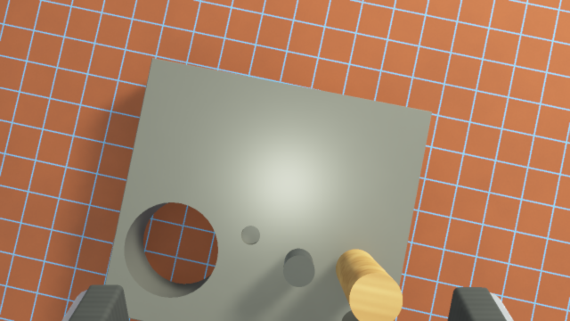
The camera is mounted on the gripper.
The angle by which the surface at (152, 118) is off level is 0 degrees.
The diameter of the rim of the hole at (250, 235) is 1 cm.
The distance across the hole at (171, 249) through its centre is 5 cm.
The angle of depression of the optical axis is 88 degrees.
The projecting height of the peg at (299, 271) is 2 cm.
